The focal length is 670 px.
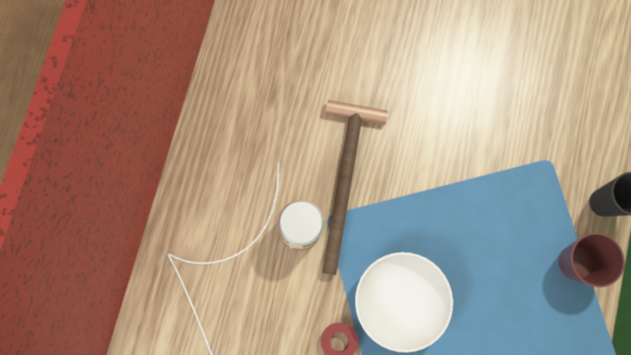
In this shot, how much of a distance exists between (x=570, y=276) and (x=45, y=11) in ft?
5.307

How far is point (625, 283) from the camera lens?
1729 millimetres

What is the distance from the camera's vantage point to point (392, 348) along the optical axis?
3.579 feet

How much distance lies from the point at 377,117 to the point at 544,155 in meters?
0.315

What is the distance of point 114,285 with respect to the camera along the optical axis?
105.9 cm

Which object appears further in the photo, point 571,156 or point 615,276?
point 571,156

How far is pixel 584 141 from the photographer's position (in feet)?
4.004

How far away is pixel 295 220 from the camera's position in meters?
1.064

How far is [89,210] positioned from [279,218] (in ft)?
1.037

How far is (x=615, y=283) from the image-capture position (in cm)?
117.6

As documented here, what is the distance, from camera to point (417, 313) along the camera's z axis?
3.765 ft

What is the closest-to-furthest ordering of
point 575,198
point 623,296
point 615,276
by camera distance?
point 615,276
point 575,198
point 623,296

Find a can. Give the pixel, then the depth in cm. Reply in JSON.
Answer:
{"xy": [300, 225], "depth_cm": 106.3}

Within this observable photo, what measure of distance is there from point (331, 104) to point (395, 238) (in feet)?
0.861

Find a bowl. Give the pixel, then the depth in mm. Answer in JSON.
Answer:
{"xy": [403, 302], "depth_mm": 1151}

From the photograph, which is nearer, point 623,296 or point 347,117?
point 347,117

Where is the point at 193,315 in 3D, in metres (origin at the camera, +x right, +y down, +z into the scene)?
(-0.208, 0.236, 1.139)

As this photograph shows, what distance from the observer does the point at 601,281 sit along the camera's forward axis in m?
1.112

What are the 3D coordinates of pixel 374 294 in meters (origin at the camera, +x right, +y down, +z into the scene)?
(0.101, 0.201, 1.149)
